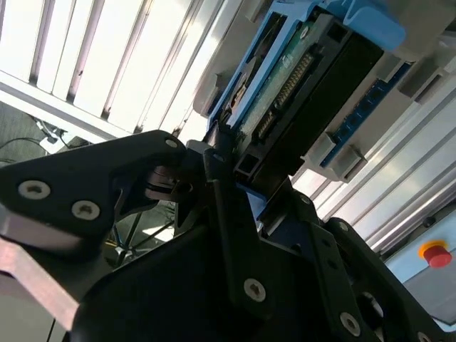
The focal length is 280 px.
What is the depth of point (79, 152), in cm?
8.3
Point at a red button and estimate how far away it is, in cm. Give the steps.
Pixel: (437, 256)
Endpoints: (433, 246), (443, 266)
Size in pixels = sqrt((443 - 433)^2 + (266 - 246)^2) = 22 px
Actual size ≈ 2.8 cm
Distance from the camera = focal length * actual size / size in pixels = 280 * 2.8 / 22 = 35.6 cm
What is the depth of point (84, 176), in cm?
7.6
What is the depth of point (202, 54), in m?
0.288
